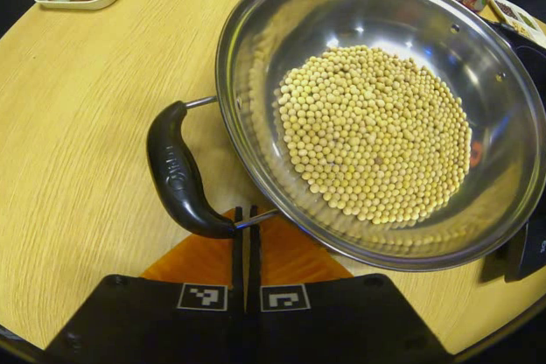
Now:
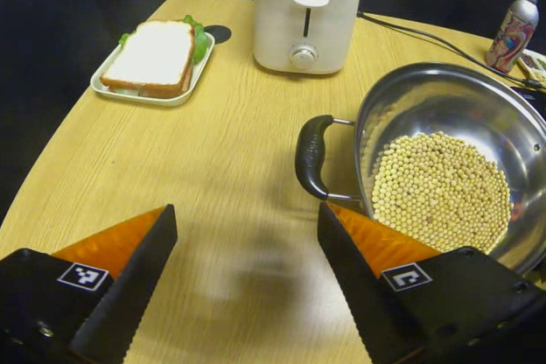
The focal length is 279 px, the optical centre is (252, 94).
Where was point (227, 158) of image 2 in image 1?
[127, 49]
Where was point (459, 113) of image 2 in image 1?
[391, 23]
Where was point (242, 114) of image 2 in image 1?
[156, 14]
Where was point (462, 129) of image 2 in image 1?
[400, 45]
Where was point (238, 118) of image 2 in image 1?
[150, 18]
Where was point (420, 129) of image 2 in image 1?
[346, 37]
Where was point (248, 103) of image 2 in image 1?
[164, 6]
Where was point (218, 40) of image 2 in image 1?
out of view
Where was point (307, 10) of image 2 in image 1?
out of view
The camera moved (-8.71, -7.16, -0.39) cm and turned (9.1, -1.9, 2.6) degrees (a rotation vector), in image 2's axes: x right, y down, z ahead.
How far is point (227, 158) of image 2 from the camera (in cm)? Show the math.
Same point in image 1: (127, 49)
Lens distortion: too large to triangulate
Depth ≈ 25.4 cm
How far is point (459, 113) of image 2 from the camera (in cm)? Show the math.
Same point in image 1: (391, 23)
Lens distortion: too large to triangulate
Depth ≈ 25.9 cm
